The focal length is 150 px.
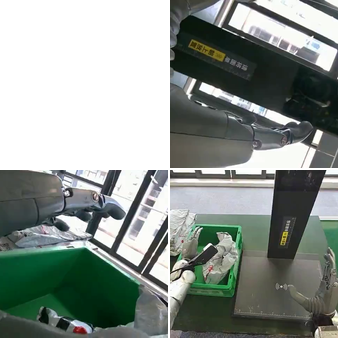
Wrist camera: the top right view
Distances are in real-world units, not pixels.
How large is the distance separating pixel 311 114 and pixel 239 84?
22.0cm

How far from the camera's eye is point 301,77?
1.388 ft

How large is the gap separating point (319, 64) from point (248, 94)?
7.282 ft

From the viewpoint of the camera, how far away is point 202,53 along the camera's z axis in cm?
44.2

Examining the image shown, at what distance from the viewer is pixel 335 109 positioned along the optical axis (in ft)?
1.349

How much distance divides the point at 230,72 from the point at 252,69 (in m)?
0.061

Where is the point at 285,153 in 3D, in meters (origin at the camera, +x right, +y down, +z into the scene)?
(0.495, 1.099, 2.332)

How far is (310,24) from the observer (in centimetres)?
246.0

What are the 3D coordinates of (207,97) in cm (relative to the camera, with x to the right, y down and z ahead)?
(-74.6, 21.4, 256.8)

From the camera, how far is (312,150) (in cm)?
226.2

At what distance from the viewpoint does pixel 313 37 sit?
2.417 meters

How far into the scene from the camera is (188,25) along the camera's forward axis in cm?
45.0

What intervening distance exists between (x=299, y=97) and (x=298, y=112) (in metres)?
0.045

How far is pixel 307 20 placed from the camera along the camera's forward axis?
2472mm

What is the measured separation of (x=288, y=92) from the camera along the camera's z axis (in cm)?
42.1

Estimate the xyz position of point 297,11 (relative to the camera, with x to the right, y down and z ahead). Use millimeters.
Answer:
(748, -1232, 2501)

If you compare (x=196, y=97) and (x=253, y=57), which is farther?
(x=196, y=97)

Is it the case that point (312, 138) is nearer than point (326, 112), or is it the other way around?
point (326, 112)

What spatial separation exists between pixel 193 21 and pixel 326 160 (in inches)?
100.21

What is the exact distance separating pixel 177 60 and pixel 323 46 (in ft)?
7.945
